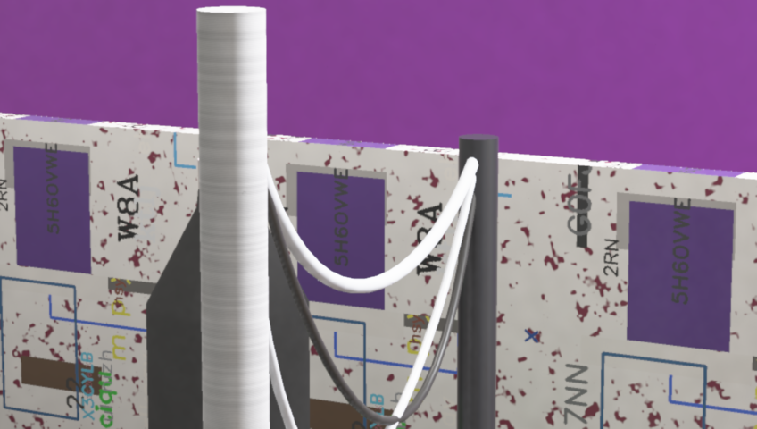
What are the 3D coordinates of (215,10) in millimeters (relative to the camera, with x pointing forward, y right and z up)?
(800, -61, 77)

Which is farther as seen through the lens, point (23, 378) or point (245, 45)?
point (23, 378)

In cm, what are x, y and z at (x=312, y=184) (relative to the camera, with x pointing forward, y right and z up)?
(137.0, -4.2, 1.9)

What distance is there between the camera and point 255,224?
80.8 cm

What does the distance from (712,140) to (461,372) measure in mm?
3355

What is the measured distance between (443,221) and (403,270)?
0.194 feet

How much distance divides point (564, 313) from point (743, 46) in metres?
3.10

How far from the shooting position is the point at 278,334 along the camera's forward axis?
1112mm

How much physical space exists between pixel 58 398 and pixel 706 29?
119.43 inches

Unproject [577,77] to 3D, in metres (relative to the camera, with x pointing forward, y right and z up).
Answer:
(4.569, 0.428, 0.295)

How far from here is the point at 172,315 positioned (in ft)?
3.64

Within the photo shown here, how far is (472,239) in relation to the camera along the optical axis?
42.48 inches

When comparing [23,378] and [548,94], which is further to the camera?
[548,94]

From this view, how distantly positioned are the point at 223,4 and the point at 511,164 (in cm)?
395.5

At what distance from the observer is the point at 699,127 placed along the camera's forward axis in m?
4.39

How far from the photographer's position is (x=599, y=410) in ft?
4.25

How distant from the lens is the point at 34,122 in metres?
1.47

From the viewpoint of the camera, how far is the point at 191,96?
17.420ft

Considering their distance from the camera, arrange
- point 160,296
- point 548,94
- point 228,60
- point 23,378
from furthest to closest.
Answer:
point 548,94, point 23,378, point 160,296, point 228,60

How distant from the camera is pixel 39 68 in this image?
18.540ft

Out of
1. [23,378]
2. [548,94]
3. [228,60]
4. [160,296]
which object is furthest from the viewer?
[548,94]

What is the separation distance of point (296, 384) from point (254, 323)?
0.32 m
